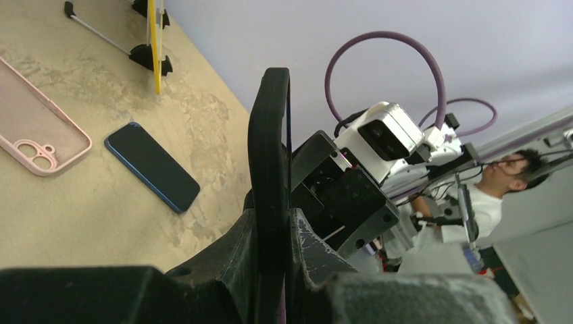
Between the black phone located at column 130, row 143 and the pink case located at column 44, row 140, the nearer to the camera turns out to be the pink case.
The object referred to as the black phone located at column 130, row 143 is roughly 0.15 m long.
